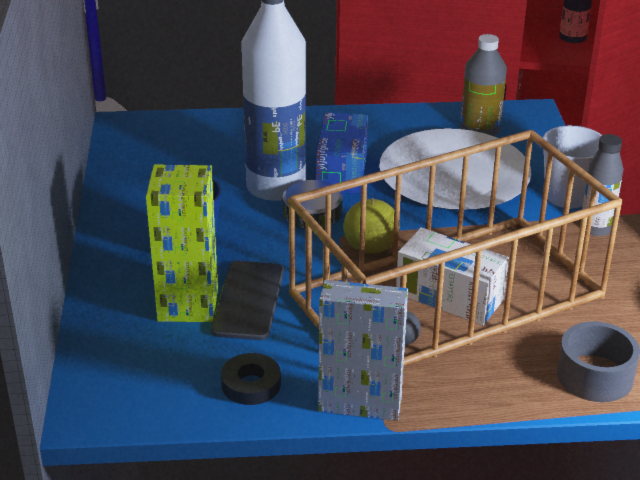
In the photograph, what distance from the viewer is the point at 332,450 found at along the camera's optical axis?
1395 mm

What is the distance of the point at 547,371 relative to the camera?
4.829 feet

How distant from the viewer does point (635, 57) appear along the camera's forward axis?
239.7 centimetres

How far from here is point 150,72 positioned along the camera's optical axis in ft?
13.411

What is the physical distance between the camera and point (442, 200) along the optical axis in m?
1.756

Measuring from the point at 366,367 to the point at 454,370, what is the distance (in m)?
0.158

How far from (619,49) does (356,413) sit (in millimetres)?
1228

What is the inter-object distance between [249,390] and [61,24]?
58.3 centimetres

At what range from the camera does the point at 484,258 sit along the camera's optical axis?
1.542 meters

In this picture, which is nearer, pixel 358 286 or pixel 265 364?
pixel 358 286

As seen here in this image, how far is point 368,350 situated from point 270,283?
0.286m

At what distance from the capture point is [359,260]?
161.4 cm

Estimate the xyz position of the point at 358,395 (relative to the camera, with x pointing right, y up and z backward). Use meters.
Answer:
(0.044, -0.178, -1.387)

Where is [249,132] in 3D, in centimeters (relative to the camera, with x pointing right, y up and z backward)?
(-10.0, 15.3, -172.5)

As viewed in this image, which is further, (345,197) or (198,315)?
(345,197)

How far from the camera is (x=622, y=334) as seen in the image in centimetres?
145.6

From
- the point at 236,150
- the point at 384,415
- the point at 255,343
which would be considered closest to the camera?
the point at 384,415

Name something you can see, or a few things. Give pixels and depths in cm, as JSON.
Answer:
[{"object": "phone", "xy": [248, 300], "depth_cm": 156.8}]
